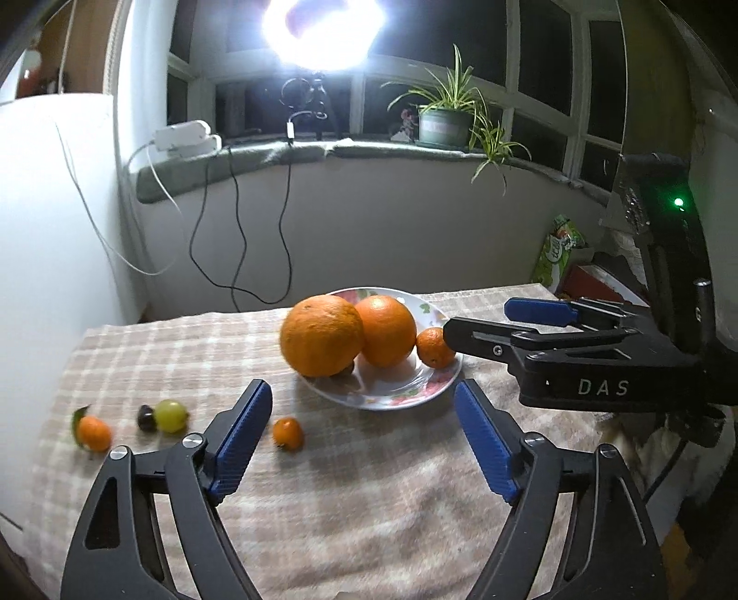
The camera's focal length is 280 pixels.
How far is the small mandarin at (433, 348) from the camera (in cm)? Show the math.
Real span ≈ 4.1 cm
Edges: (423, 330), (444, 368)
Span in the image = √((444 − 423)² + (368 − 330)²) = 43 px
Depth = focal length × real span / span in the image = 280 × 4.1 / 43 = 26.7 cm
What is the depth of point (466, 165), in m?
0.592
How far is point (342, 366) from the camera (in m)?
0.223
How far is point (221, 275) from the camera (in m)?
0.572
